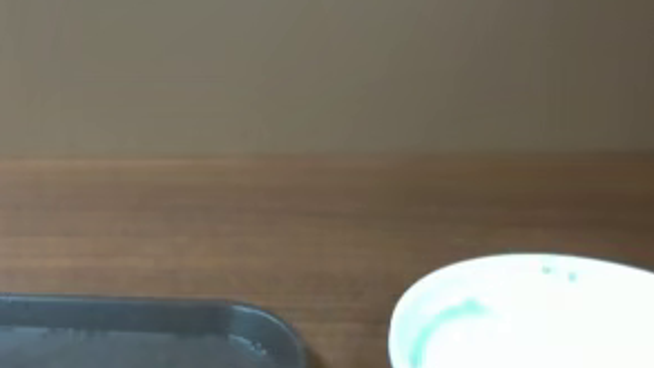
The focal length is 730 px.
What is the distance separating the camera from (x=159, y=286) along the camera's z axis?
0.45 m

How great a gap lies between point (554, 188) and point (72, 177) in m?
0.38

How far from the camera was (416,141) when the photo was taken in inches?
25.19

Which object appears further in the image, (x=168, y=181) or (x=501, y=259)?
(x=168, y=181)

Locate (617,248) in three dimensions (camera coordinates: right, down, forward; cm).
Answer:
(18.8, 4.2, 50.9)

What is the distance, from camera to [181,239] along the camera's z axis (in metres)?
0.50

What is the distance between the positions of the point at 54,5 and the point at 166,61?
0.10 metres

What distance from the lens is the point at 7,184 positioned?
1.854 ft

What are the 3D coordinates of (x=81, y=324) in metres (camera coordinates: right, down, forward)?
(-0.140, 0.081, 0.399)

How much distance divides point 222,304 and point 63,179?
0.797 feet

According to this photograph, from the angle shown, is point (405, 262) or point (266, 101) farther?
point (266, 101)

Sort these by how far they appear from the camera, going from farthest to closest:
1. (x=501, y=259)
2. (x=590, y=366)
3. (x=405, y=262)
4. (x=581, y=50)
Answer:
(x=581, y=50) → (x=405, y=262) → (x=501, y=259) → (x=590, y=366)

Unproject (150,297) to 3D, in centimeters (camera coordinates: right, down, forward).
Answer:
(-10.9, 7.0, 43.6)

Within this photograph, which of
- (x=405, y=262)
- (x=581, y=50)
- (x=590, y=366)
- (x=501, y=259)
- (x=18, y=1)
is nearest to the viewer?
(x=590, y=366)

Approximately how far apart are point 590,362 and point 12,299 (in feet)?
1.04

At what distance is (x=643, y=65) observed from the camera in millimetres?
627

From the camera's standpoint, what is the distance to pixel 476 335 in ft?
1.34

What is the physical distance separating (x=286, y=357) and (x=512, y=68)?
34.3cm

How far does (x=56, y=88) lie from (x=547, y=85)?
1.343 ft

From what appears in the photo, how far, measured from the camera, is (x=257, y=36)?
584mm

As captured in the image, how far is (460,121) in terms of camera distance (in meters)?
0.64

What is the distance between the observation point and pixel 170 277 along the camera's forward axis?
455 mm

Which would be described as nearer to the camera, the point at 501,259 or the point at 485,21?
the point at 501,259
